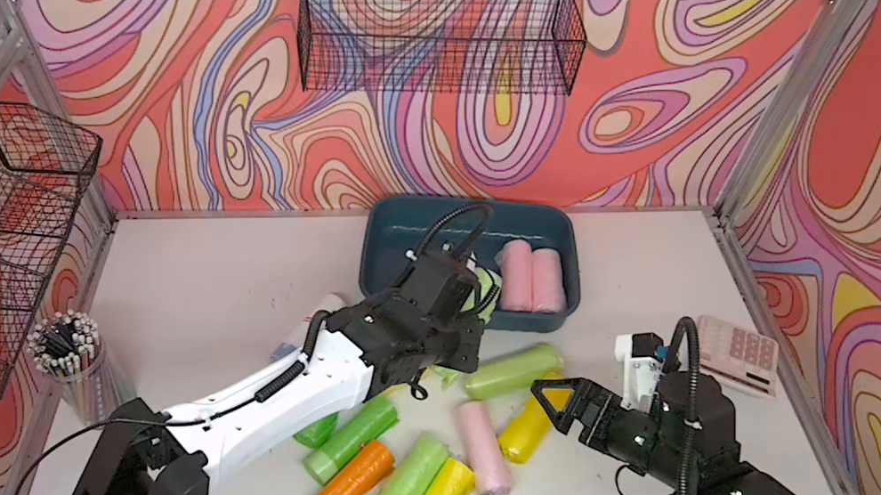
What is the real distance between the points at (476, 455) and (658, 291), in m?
0.457
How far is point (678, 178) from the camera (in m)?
1.213
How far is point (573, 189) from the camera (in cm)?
123.1
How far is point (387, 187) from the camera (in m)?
1.228
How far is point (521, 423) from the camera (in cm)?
92.5
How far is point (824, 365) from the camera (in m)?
1.003
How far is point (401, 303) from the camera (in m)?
0.646
